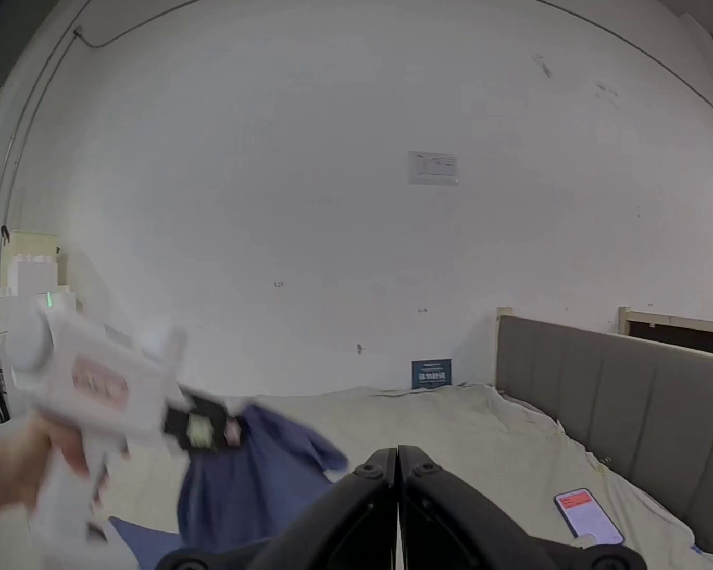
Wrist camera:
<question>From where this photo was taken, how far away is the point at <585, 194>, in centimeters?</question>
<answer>It's 119.6 centimeters away.</answer>
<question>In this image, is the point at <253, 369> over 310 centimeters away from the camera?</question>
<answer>No.</answer>
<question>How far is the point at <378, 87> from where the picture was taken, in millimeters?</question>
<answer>1256 millimeters from the camera.</answer>
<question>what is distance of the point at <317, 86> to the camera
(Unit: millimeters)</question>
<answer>Maybe 1268 millimeters.</answer>
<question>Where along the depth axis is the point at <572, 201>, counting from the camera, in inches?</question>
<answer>Its depth is about 47.2 inches.</answer>
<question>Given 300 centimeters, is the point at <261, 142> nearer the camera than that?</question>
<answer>Yes.</answer>
